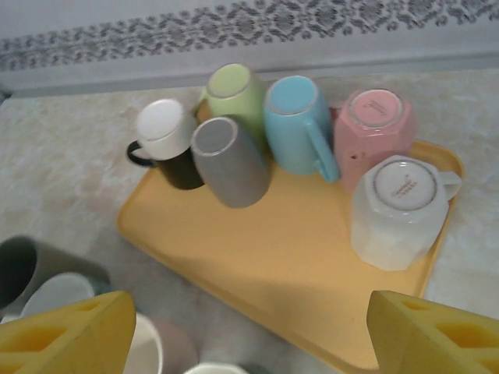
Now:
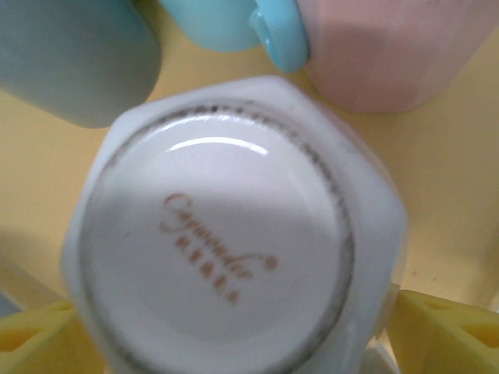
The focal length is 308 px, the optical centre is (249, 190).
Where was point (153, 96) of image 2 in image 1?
[267, 193]
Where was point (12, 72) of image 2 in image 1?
[230, 183]
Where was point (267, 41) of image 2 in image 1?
[322, 171]
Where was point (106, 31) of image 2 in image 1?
[260, 168]
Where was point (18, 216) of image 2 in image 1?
[198, 250]
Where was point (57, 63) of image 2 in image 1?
[245, 179]
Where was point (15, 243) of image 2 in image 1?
[197, 263]
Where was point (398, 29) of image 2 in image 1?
[368, 168]
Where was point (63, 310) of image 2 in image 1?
on the gripper
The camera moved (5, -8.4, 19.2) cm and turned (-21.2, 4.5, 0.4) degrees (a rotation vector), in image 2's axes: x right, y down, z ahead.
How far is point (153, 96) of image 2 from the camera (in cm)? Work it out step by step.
Same point in image 1: (267, 193)
Lens distortion: small
Corrected for the turn = (267, 193) rotated by (21.2, -4.5, -0.4) degrees = (243, 74)
Shift in x = 243 - 153 = 90 px
Pixels from centre = 243 - 249 = -6 px
Depth = (focal length × move right - pixels from centre × move ahead) / shift = (308 × 5 - (-6) × 19.2) / 90 = (1540 - (-115.2)) / 90 = 1655.2 / 90 = 18.4 cm
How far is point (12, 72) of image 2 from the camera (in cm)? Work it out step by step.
Same point in image 1: (230, 183)
Lens distortion: small
Corrected for the turn = (230, 183) rotated by (21.2, -4.5, -0.4) degrees = (202, 62)
Shift in x = 202 - 12 = 190 px
Pixels from centre = 202 - 249 = -47 px
Depth = (focal length × move right - pixels from centre × move ahead) / shift = (308 × 5 - (-47) × 19.2) / 190 = (1540 - (-902.4)) / 190 = 2442.4 / 190 = 12.9 cm
